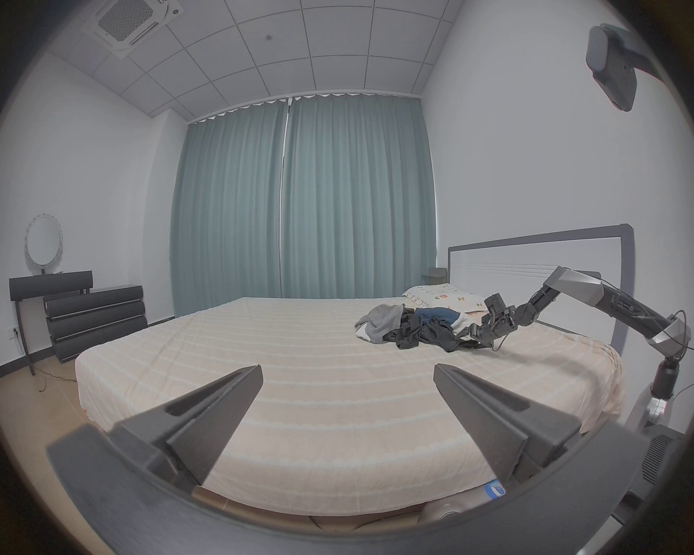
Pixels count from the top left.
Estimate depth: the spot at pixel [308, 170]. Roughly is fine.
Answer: It's about 186 centimeters away.
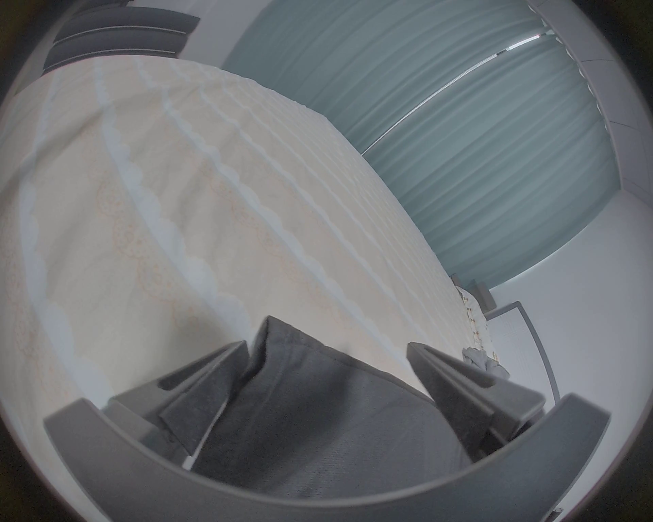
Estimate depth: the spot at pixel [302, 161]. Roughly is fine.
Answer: It's about 25 centimeters away.
